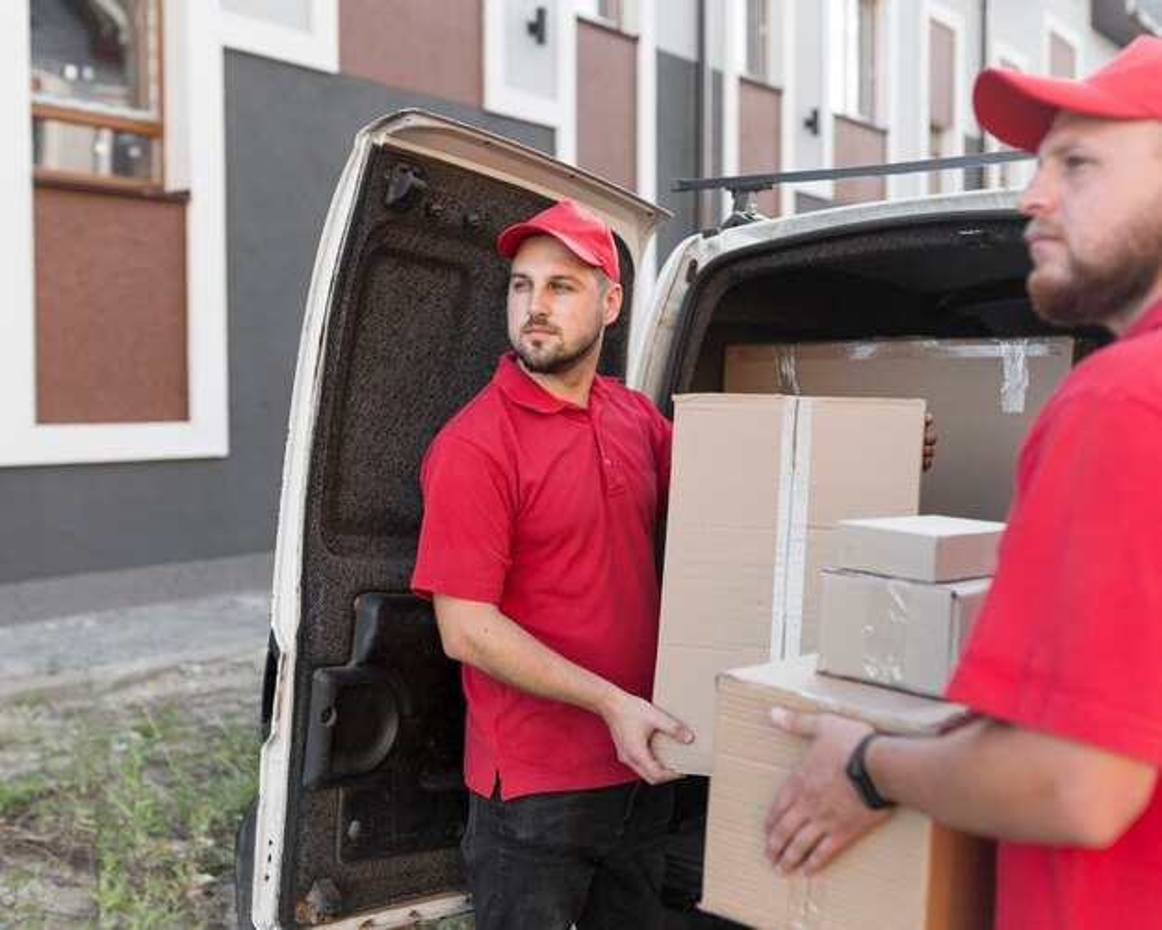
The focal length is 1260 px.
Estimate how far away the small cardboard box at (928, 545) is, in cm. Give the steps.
Opposite edges: (833, 537), (997, 555)
Real size ~ 20.0 cm
Size in the image = sqrt((997 - 833)**2 + (555 - 537)**2) = 165 px
Depth = focal length * real size / size in the image = 1260 * 20.0 / 165 = 152.7 cm
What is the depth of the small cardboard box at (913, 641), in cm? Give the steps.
Opposite edges: (817, 626), (972, 626)
Real size ~ 18.2 cm
Size in the image = 972 - 817 = 155 px
Depth = focal length * real size / size in the image = 1260 * 18.2 / 155 = 147.9 cm
